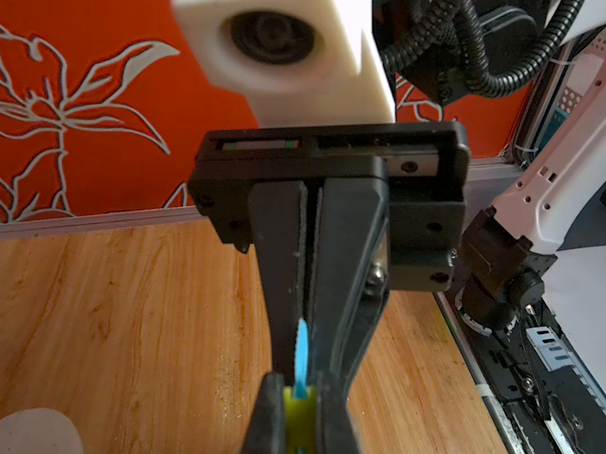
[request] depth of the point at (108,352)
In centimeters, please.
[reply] 46.2 cm.
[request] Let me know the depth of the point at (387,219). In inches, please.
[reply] 5.8 in.
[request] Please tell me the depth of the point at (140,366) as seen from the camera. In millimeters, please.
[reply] 451 mm.
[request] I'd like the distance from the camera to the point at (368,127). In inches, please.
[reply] 5.6 in.
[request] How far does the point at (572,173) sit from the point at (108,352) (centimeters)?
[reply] 52.6 cm.
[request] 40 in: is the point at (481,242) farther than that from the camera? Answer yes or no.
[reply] No.
